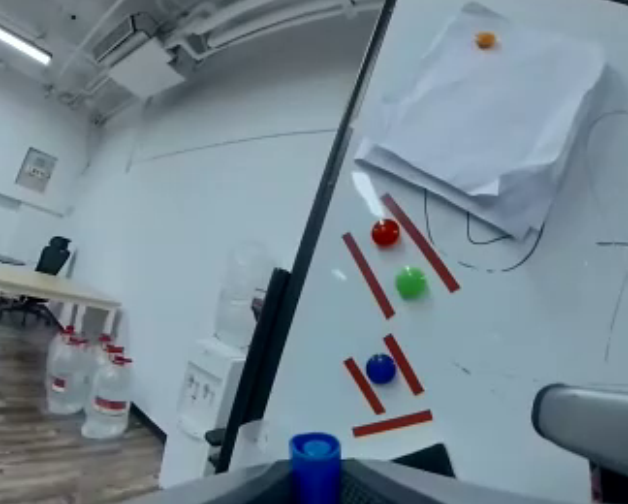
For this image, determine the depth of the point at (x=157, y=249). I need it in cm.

Maybe 212 cm.

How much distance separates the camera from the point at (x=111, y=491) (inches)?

It's roughly 37 in from the lens.

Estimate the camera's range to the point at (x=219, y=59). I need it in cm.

268 cm.

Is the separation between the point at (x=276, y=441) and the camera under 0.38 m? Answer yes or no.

Yes

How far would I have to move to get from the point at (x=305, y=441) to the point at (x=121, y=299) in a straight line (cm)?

Close to 269 cm.

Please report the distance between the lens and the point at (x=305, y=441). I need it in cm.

About 9 cm from the camera.

